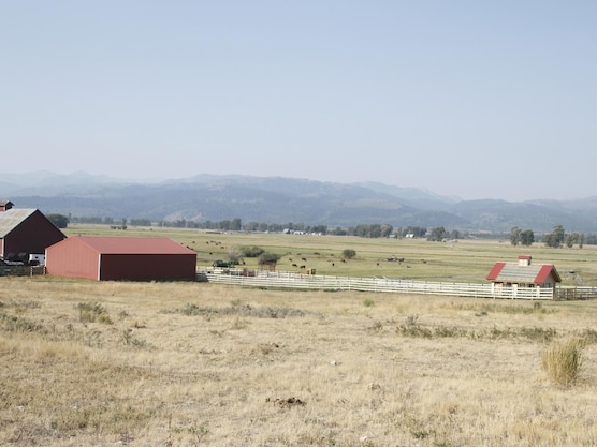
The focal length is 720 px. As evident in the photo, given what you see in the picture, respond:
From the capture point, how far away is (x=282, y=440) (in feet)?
42.1

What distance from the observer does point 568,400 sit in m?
16.7

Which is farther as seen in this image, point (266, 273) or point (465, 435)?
point (266, 273)

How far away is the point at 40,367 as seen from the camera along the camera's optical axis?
18.3m

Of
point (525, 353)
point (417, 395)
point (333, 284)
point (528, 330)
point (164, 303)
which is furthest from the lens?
point (333, 284)

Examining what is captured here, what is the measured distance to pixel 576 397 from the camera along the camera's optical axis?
17.2 meters

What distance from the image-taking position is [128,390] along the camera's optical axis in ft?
53.5

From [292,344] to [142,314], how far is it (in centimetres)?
1127

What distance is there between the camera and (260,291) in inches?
2202

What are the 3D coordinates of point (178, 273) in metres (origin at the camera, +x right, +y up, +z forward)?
(-10.68, -4.51, 64.64)

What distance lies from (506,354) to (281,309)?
51.4 ft

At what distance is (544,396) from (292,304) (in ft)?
91.7

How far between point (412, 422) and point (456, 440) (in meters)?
1.34

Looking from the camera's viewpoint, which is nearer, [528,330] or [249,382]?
[249,382]

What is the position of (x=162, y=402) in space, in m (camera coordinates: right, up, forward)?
(-2.93, -3.86, 15.61)

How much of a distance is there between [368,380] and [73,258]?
47042mm

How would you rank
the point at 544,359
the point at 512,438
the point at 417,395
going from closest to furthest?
the point at 512,438 < the point at 417,395 < the point at 544,359

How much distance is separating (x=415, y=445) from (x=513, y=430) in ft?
6.80

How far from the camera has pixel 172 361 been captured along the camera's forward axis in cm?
2054

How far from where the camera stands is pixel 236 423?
13945mm

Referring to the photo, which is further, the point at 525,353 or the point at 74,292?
the point at 74,292

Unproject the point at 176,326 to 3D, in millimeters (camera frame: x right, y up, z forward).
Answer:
(-5041, -4268, 29970)

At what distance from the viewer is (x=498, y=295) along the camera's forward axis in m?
57.6
